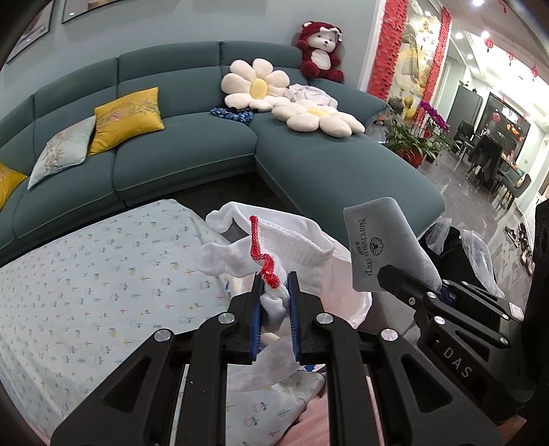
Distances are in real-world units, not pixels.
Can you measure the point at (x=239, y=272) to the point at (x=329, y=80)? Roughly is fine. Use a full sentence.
The straight-line distance between the point at (x=239, y=272) and the point at (x=329, y=80) is 189 cm.

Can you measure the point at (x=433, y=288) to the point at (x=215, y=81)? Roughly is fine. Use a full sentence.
The straight-line distance between the point at (x=433, y=288) and the point at (x=215, y=81) is 151 cm.

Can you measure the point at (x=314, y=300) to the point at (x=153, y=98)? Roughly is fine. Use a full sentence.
The straight-line distance between the point at (x=314, y=300) and the point at (x=153, y=98) is 131 cm.

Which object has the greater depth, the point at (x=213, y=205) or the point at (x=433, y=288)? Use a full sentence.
In this photo, of the point at (x=213, y=205) and the point at (x=433, y=288), the more distant one is the point at (x=213, y=205).

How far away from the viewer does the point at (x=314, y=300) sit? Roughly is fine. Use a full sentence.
Looking through the camera, the point at (x=314, y=300) is about 9 cm away.

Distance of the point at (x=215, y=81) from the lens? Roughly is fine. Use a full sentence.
In this image, the depth of the point at (x=215, y=81) is roughly 114 cm.

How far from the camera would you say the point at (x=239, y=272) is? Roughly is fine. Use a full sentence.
The range from the camera to the point at (x=239, y=272) is 13 cm.

